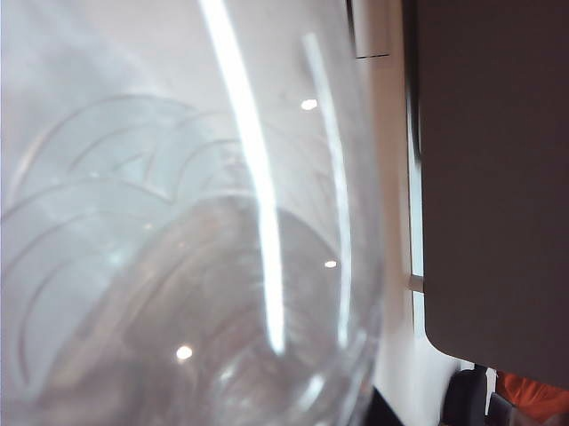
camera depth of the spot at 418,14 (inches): 18.5
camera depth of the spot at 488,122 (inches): 17.9
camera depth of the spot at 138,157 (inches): 9.3
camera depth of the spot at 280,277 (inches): 13.5
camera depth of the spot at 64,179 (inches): 8.2
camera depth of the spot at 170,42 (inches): 9.4
